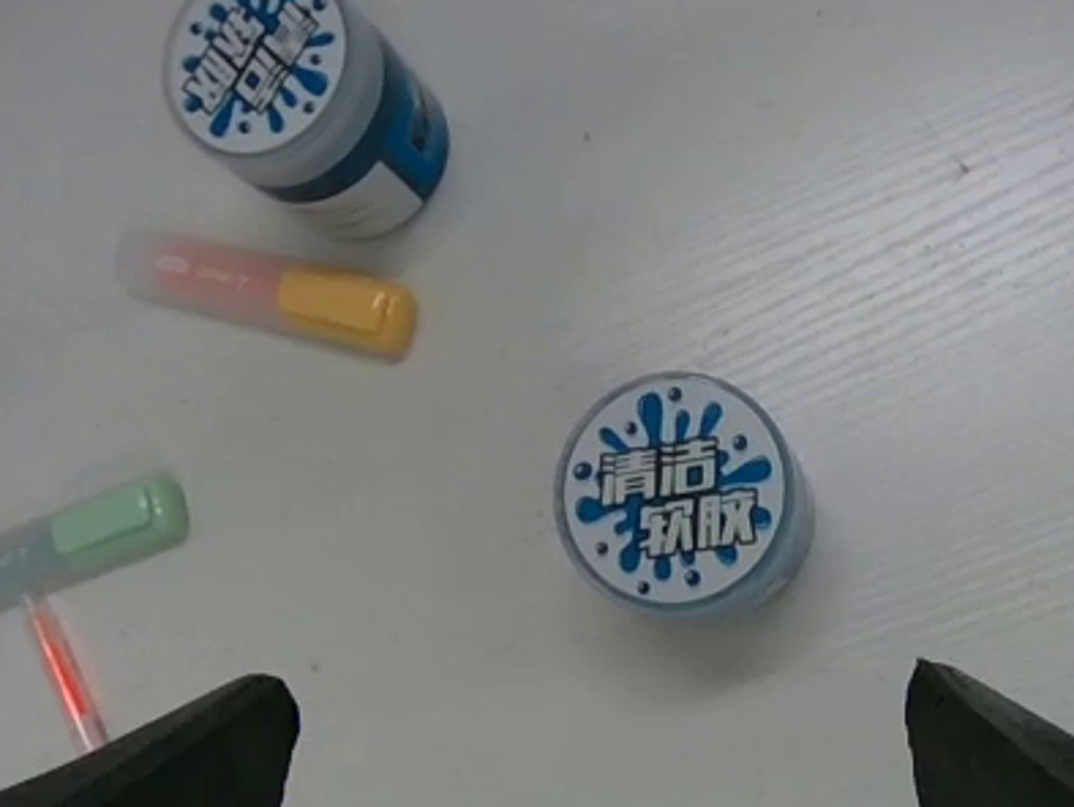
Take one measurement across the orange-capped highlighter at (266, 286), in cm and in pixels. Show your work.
True span ≈ 2.5 cm
Opposite edges: (258, 325), (273, 256)
Span in pixels = √((273 − 258)² + (325 − 256)²) = 71 px
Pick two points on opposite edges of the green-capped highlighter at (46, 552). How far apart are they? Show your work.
True span ≈ 2.6 cm
Opposite edges: (35, 521), (60, 587)
Span in pixels = √((60 − 35)² + (587 − 521)²) = 71 px
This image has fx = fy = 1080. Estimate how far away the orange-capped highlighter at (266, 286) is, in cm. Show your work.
Distance from the camera = focal length × true span / span in pixels = 1080 × 2.5 / 71 = 38.0 cm
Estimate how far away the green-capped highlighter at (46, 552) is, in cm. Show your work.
Distance from the camera = focal length × true span / span in pixels = 1080 × 2.6 / 71 = 39.5 cm
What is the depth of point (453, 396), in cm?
37.1
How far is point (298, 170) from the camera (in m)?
0.324
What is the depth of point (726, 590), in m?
0.276
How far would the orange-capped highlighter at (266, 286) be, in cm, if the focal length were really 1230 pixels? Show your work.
Distance from the camera = focal length × true span / span in pixels = 1230 × 2.5 / 71 = 43.3 cm
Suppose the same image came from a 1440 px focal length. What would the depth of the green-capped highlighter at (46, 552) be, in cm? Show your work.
Distance from the camera = focal length × true span / span in pixels = 1440 × 2.6 / 71 = 52.7 cm
